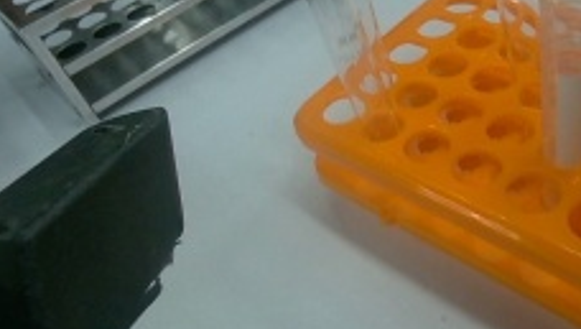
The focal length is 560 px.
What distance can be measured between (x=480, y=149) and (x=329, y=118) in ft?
0.239

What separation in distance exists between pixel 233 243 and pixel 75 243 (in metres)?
0.195

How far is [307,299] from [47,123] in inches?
9.37

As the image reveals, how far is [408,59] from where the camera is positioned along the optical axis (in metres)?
0.260

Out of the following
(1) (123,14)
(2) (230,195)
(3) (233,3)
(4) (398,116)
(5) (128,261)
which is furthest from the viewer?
(3) (233,3)

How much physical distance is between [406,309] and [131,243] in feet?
0.501

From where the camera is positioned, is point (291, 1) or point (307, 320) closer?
point (307, 320)

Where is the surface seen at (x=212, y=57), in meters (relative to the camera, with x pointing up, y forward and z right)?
(0.073, 0.388, -0.051)

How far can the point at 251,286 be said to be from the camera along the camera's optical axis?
246 mm

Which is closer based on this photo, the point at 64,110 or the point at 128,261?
the point at 128,261

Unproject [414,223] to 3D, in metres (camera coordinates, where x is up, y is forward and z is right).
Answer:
(-0.023, 0.214, 0.049)

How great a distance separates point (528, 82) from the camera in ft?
0.685

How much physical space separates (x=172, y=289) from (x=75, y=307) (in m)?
0.190

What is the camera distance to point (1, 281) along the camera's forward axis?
0.067 metres

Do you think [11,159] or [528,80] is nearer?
[528,80]

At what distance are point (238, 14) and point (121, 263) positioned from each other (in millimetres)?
332

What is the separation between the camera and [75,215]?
0.238 ft

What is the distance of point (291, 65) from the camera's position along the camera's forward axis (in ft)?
1.167

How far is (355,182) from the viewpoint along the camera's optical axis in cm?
23.5

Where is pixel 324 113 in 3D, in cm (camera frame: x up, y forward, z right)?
(2.3, 24.5, 1.6)

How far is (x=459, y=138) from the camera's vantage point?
0.654 ft

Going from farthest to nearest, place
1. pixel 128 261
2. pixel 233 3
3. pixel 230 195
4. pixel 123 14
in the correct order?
pixel 233 3 > pixel 123 14 > pixel 230 195 > pixel 128 261

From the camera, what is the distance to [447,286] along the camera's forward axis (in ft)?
0.704
